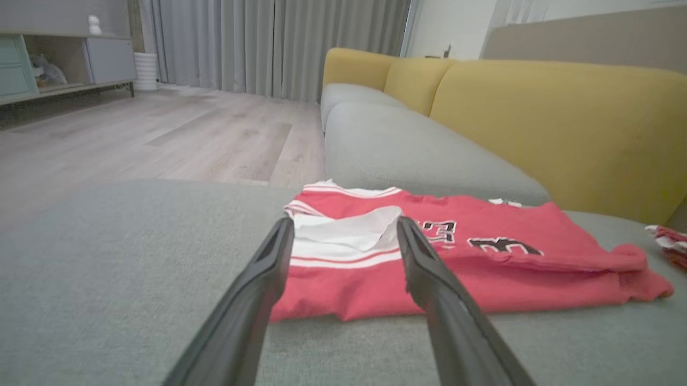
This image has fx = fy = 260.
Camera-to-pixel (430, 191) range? about 61.0 centimeters
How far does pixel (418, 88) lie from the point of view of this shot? about 175.0 centimeters
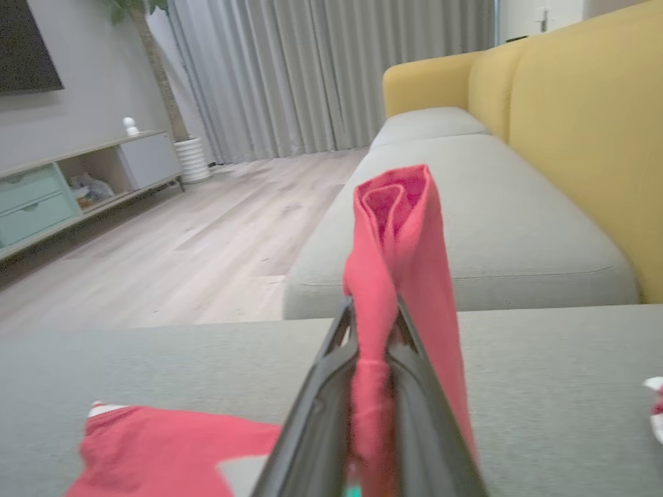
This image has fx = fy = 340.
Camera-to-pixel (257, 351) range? about 35.8 centimeters
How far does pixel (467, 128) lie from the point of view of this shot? about 152.0 centimeters
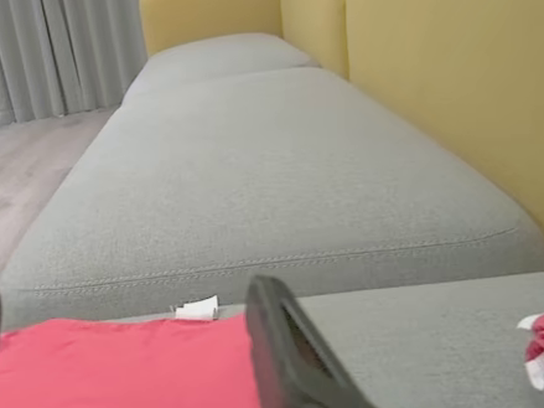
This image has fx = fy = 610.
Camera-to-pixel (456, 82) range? about 89.7 centimeters
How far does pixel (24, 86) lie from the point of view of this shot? about 351.3 centimeters
